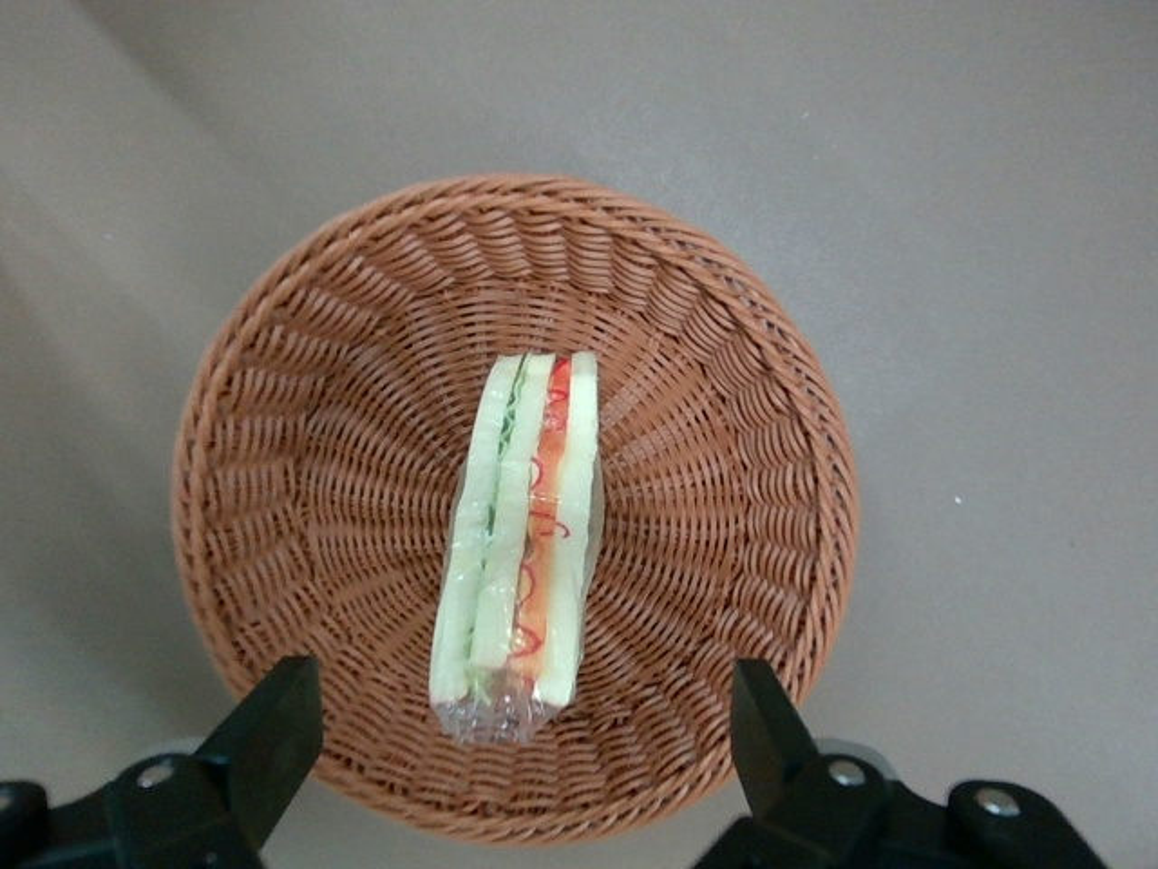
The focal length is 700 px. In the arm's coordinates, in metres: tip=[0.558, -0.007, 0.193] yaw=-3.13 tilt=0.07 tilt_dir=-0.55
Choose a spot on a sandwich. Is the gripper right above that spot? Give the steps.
Sandwich: pixel (522, 544)
Going straight down, the gripper lands at: (562, 562)
Error right in the image: about -0.015 m
Error up in the image: about 0.005 m
Image right, in the arm's axes = (cos(yaw), sin(yaw)) = (cos(-3.13), sin(-3.13)) = (-1.000, -0.012)
Image up, in the arm's axes = (-sin(yaw), cos(yaw)) = (0.012, -1.000)
Move = error right * image right + error up * image up = -0.015 * (-1.000, -0.012) + 0.005 * (0.012, -1.000) = (0.015, -0.005) m
Goal = tip + move = (0.558, -0.007) + (0.015, -0.005) = (0.573, -0.012) m
Distance to move = sqrt(0.015^2 + (-0.005)^2) = 0.016 m
Lined up (within 0.02 m)? 0.016 < 0.02, so yes
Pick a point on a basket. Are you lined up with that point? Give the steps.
Basket: pixel (272, 381)
Going straight down, the gripper lands at: (562, 562)
Error right in the image: about -0.133 m
Error up in the image: about 0.063 m
Image right, in the arm's axes = (cos(yaw), sin(yaw)) = (cos(-3.13), sin(-3.13)) = (-1.000, -0.012)
Image up, in the arm's axes = (-sin(yaw), cos(yaw)) = (0.012, -1.000)
Move = error right * image right + error up * image up = -0.133 * (-1.000, -0.012) + 0.063 * (0.012, -1.000) = (0.134, -0.061) m
Goal = tip + move = (0.558, -0.007) + (0.134, -0.061) = (0.692, -0.068) m
Distance to move = sqrt(0.134^2 + (-0.061)^2) = 0.147 m
Lined up (within 0.02 m)? 0.147 >= 0.02, so no
